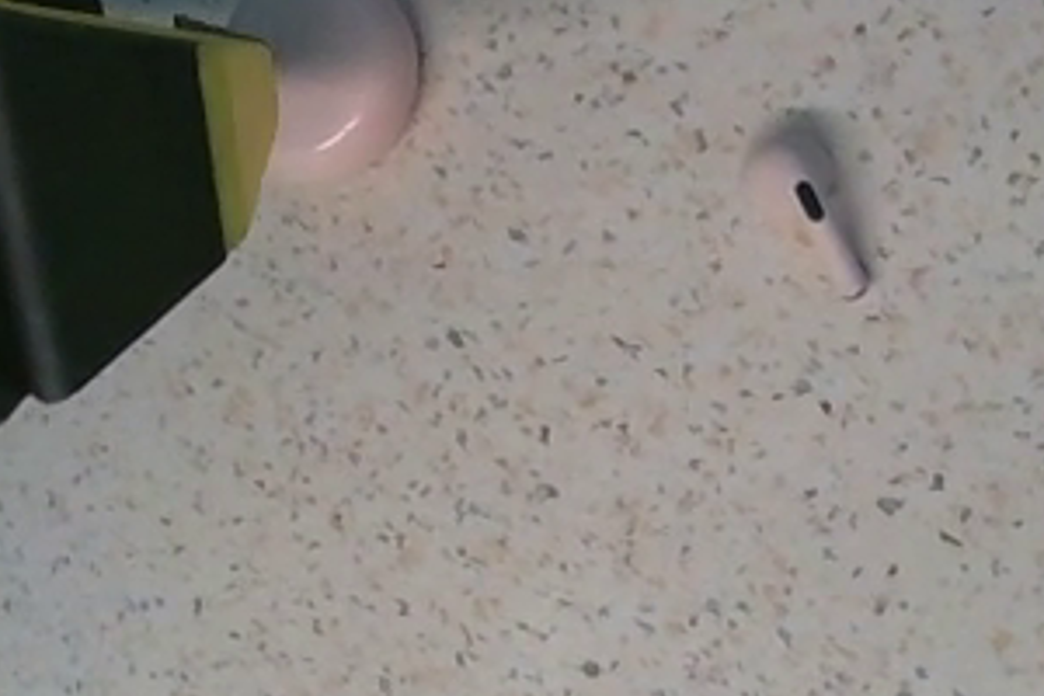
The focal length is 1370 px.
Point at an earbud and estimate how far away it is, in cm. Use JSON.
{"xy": [784, 172], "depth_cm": 25.0}
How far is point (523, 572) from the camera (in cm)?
28.5
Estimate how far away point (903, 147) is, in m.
0.25
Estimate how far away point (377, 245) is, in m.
0.31
